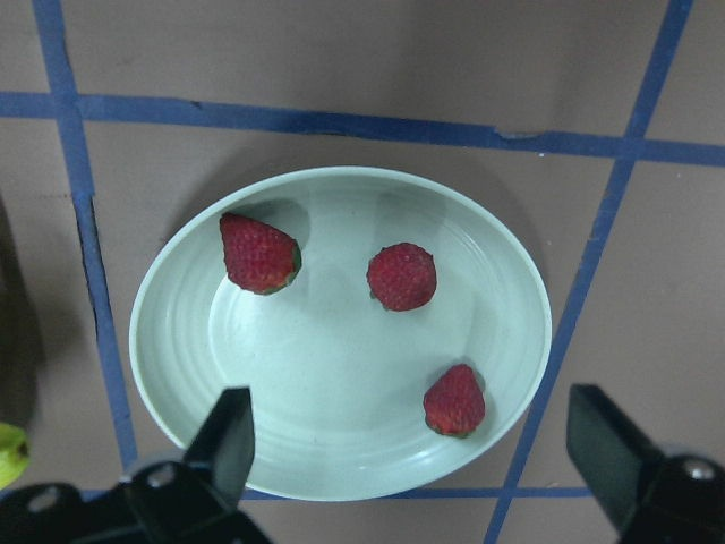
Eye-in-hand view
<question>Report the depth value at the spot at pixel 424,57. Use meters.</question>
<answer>0.209m</answer>
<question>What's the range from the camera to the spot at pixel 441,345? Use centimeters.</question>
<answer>27.6cm</answer>
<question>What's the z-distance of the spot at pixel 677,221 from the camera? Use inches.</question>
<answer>10.2in</answer>
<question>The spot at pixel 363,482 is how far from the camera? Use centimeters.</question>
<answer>30.5cm</answer>
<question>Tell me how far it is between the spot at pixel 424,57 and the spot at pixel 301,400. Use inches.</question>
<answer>7.1in</answer>
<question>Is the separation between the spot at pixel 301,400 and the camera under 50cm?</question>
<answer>yes</answer>
